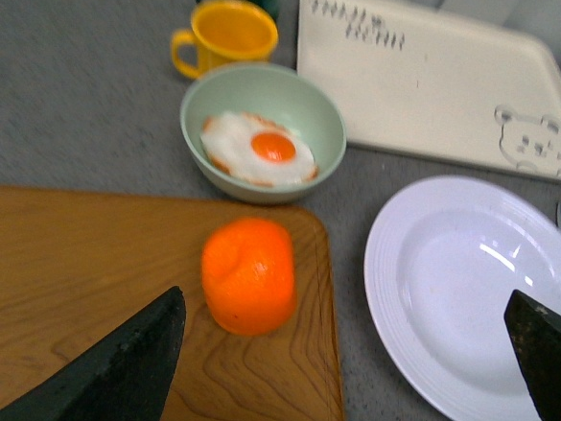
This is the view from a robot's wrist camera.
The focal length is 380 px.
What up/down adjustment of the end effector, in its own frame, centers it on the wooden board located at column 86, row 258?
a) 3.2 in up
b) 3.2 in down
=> b)
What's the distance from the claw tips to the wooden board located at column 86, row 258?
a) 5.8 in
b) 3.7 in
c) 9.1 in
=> c)
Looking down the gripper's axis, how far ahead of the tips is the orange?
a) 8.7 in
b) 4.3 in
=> b)
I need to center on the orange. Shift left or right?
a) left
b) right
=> a)
